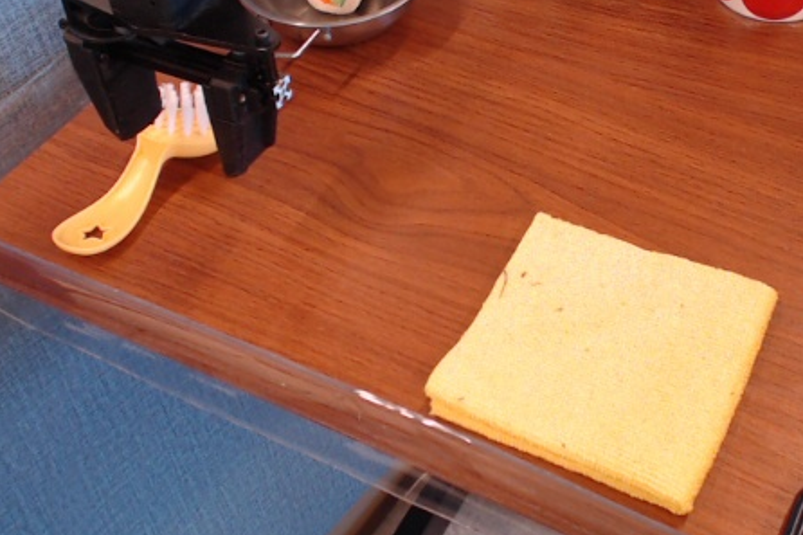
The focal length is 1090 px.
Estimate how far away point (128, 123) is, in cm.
45.5
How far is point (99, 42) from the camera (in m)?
0.425
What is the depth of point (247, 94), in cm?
41.0
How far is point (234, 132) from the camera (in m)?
0.416
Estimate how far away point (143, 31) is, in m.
0.402
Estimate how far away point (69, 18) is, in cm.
43.6
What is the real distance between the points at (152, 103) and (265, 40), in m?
0.096
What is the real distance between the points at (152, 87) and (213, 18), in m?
0.073
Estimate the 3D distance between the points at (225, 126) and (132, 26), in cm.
4.9
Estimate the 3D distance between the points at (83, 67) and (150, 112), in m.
0.041
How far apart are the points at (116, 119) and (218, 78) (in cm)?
7.1
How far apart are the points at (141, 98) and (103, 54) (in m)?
0.035
